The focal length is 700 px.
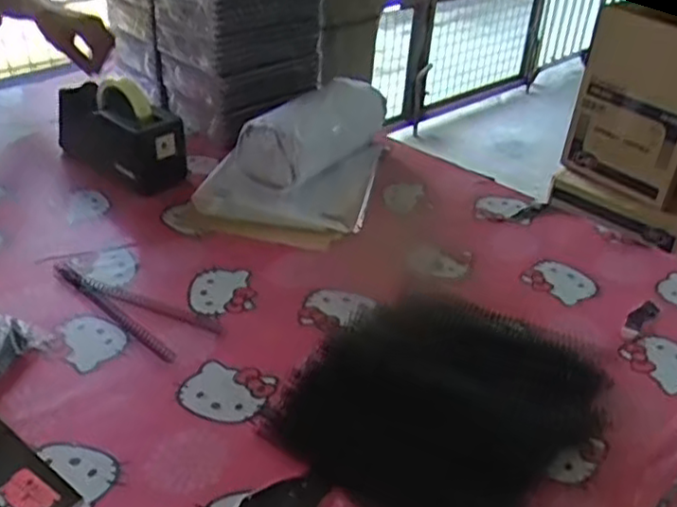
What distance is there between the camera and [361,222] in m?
0.907

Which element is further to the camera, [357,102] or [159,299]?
[357,102]

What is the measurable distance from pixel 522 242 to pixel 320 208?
0.262m

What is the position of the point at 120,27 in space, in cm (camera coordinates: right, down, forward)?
(-35.8, -37.1, 115.5)

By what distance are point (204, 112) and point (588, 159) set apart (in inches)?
51.59

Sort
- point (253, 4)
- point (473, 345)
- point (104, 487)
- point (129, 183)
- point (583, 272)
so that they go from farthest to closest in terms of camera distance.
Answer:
point (253, 4), point (129, 183), point (583, 272), point (473, 345), point (104, 487)

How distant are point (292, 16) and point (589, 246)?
61.1 cm

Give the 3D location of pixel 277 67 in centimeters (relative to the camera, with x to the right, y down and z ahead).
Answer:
(-10.6, -32.7, 123.3)

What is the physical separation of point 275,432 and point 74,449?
16.5 centimetres

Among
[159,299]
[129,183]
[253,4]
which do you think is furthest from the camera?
[253,4]

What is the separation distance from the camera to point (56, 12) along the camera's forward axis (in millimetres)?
1074

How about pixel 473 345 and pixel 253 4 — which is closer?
pixel 473 345

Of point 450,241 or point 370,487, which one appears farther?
point 450,241

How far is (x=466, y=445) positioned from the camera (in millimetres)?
584

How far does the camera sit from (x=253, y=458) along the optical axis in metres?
0.580

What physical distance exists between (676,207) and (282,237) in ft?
4.390

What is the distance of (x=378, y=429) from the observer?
584mm

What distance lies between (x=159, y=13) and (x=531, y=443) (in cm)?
82.5

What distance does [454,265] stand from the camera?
840 millimetres

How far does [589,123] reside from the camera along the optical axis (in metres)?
1.911

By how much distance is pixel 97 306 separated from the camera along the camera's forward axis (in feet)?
2.425

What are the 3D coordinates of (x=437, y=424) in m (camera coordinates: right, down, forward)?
(0.084, 0.144, 0.590)

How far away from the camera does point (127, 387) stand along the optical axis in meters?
0.640
